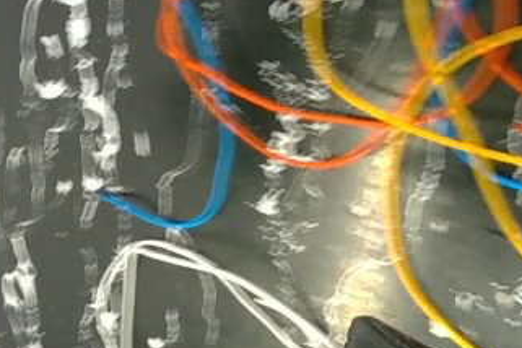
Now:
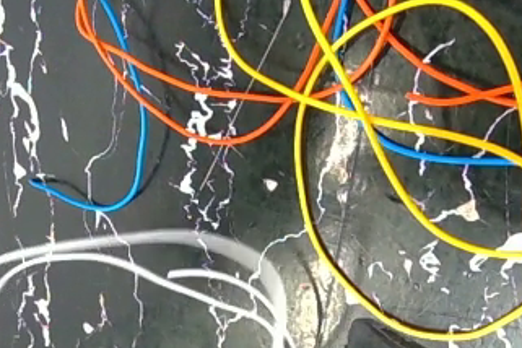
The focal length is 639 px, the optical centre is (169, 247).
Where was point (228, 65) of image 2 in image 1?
[319, 87]
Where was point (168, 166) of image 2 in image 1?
[247, 186]
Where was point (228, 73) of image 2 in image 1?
[319, 96]
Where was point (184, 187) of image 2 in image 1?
[262, 208]
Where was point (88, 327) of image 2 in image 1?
[154, 343]
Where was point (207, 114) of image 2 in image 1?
[296, 136]
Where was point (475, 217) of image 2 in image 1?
out of view
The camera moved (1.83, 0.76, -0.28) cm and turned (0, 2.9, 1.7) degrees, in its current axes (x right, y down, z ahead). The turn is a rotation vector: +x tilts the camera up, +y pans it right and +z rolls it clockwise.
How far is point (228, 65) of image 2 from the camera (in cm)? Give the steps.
In image 1: (319, 87)
Lens distortion: small
Corrected for the turn = (319, 87) rotated by (0, -2.9, -1.7) degrees = (281, 85)
Parallax in x = 281 - 228 = 53 px
Pixels from centre = 281 - 169 = 112 px
Depth = (focal length × move right - pixels from centre × move ahead) / parallax = (639 × 1.83 - 112 × (-0.28)) / 53 = (1169.37 - (-31.36)) / 53 = 1200.73 / 53 = 22.7 cm
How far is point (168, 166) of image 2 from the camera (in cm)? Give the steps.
In image 1: (247, 186)
Lens distortion: small
Corrected for the turn = (247, 186) rotated by (0, -2.9, -1.7) degrees = (213, 184)
Parallax in x = 213 - 168 = 45 px
Pixels from centre = 213 - 169 = 44 px
Depth = (focal length × move right - pixels from centre × move ahead) / parallax = (639 × 1.83 - 44 × (-0.28)) / 45 = (1169.37 - (-12.32)) / 45 = 1181.69 / 45 = 26.3 cm
